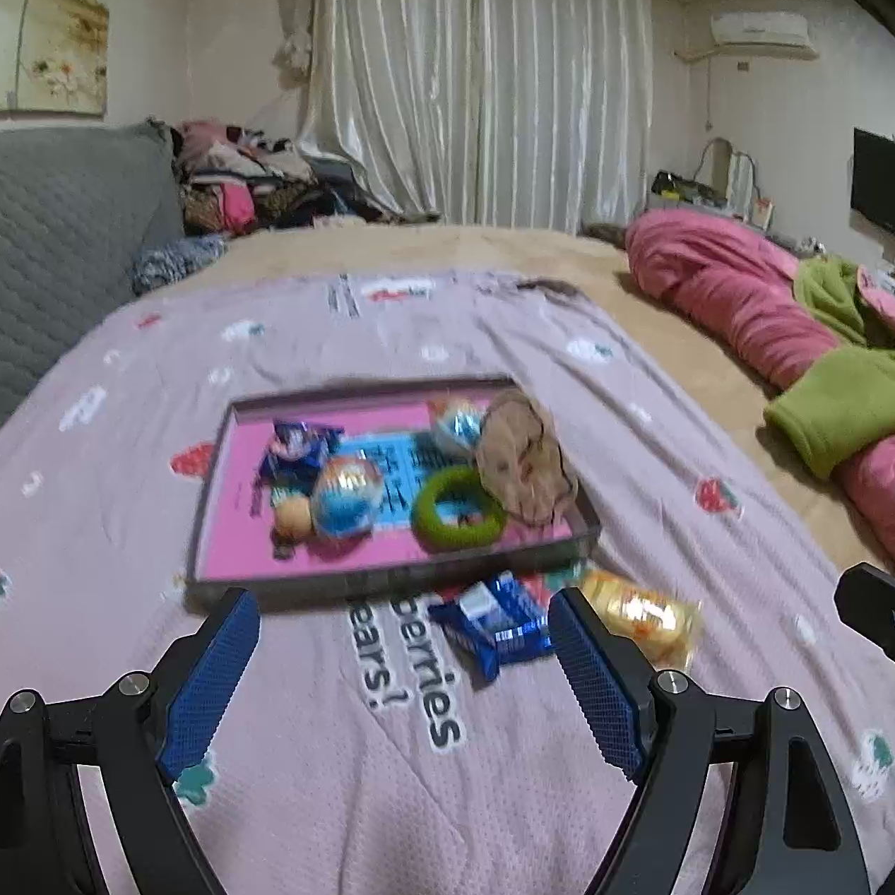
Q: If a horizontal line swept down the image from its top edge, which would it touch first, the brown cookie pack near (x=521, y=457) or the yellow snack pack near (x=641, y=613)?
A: the brown cookie pack
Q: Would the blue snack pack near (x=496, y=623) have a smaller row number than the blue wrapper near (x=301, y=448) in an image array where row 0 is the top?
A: no
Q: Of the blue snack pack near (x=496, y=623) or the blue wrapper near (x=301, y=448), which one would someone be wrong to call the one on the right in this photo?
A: the blue wrapper
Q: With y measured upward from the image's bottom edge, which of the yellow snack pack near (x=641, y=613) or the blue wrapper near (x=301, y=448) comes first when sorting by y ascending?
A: the yellow snack pack
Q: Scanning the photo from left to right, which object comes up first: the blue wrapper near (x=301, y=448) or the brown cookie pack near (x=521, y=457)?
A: the blue wrapper
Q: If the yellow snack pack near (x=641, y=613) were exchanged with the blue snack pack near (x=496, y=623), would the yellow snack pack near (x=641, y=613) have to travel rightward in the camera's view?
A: no
